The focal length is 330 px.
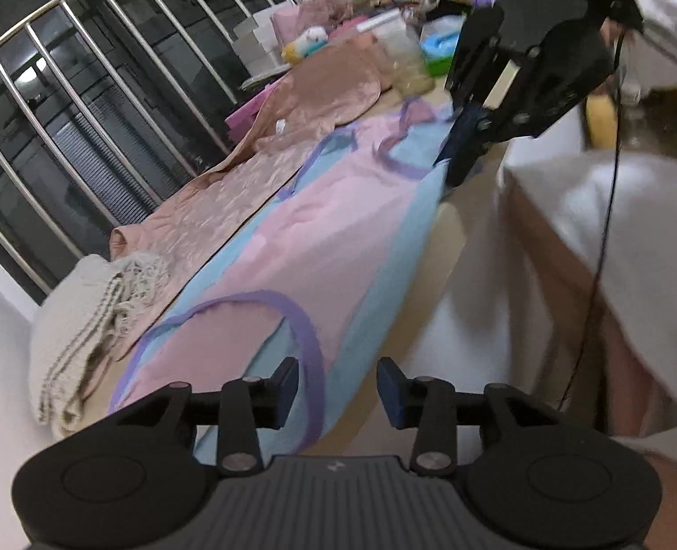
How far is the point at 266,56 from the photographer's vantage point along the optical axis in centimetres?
80.8

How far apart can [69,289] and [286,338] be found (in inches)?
19.92

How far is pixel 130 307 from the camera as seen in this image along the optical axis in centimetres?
41.7

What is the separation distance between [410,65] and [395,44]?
0.501ft

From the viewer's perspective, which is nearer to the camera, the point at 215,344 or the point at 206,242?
the point at 215,344

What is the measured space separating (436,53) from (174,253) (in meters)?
0.591

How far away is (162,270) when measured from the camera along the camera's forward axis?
45.3 centimetres

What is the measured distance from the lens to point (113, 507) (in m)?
0.036

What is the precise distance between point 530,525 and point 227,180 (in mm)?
806

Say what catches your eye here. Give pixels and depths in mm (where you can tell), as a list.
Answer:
- peach quilted cloth (231, 194)
- folded beige knitted blanket (93, 319): 389 mm
- metal railing (93, 114): 643 mm

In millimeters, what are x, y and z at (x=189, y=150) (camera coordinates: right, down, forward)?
(-469, -395, 933)

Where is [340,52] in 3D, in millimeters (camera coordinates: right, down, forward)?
(4, -429, 542)

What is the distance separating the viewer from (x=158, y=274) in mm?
449

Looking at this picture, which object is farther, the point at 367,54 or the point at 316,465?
the point at 367,54

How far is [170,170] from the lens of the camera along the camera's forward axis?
85.4 centimetres

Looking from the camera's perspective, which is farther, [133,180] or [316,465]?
[133,180]

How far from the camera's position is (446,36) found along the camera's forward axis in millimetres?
512

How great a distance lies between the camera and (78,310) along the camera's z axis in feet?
1.300
